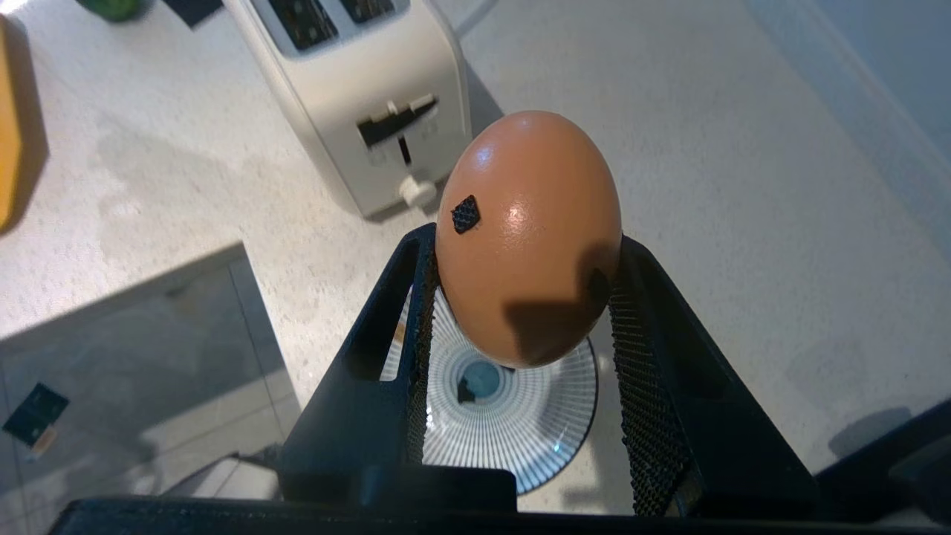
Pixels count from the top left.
The physical length of the pinkish-tan egg comes to roughly 0.057 m.
The true width of the pinkish-tan egg is 0.040 m.
Measured point to point, the pinkish-tan egg and the striped plate are 0.316 m apart.
The image puts the striped plate at a depth of 0.374 m.
